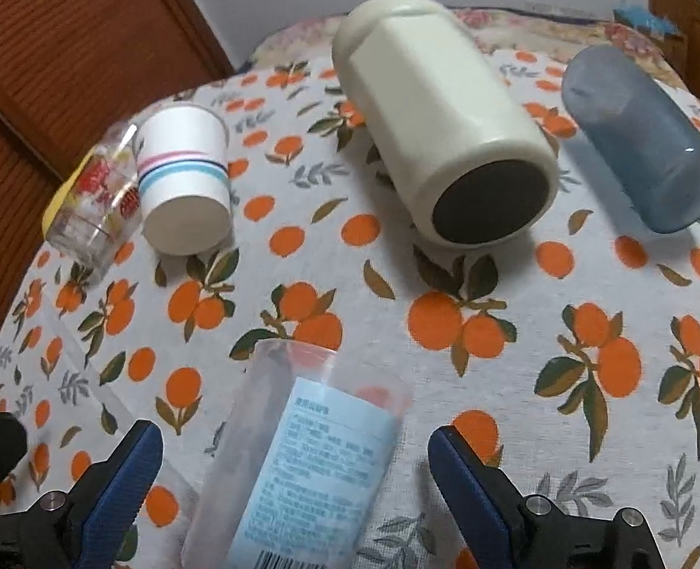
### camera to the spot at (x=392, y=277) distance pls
0.172 m

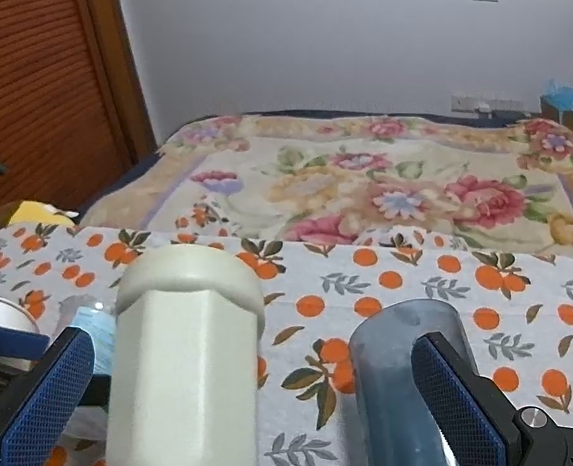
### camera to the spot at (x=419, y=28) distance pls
1.655 m

